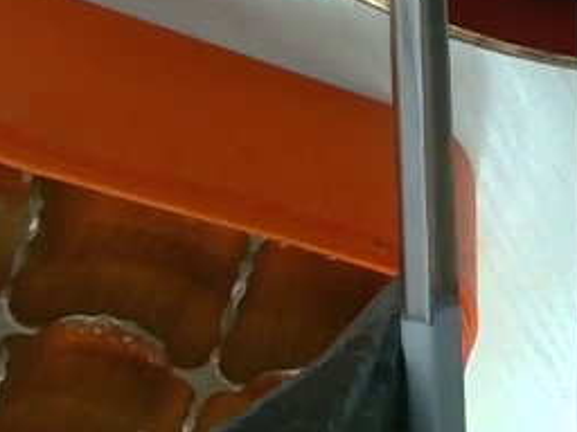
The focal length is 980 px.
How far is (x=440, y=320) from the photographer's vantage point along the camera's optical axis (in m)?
0.11

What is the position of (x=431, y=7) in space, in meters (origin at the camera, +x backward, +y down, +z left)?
(-0.106, -0.023, -0.016)

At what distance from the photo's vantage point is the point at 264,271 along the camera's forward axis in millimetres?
225

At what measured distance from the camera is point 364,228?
187 millimetres

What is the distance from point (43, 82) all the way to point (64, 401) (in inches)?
3.54

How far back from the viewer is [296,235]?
0.598ft

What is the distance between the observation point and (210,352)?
21.6 centimetres

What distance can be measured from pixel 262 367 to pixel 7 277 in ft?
0.18

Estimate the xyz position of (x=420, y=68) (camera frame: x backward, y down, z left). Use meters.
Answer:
(-0.107, -0.016, -0.015)

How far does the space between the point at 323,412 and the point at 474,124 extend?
14.9 cm

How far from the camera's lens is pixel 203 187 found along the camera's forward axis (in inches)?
7.30

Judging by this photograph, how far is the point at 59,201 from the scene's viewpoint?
218mm

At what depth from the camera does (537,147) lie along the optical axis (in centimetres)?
23.1

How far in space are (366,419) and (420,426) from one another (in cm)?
1.7

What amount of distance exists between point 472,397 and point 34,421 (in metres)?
0.11

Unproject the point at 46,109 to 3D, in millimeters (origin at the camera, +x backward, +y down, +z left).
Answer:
(-191, -20, 42)

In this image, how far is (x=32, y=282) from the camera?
21.8 cm

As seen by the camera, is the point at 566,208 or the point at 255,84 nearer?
the point at 255,84

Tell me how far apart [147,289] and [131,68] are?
5.0cm
